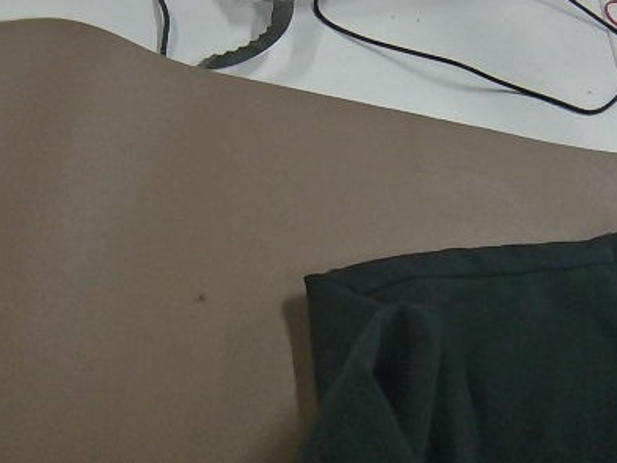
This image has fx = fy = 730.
For the spot at 578,347 versus the spot at 584,140, closer to the camera is the spot at 578,347.
The camera depth at the spot at 507,36 is 57.2 cm.
The actual distance between the spot at 507,36 and the spot at 57,269 is close to 43.3 cm.
Between the spot at 412,236 and the spot at 57,269, the nearer to the camera turns out to be the spot at 57,269.
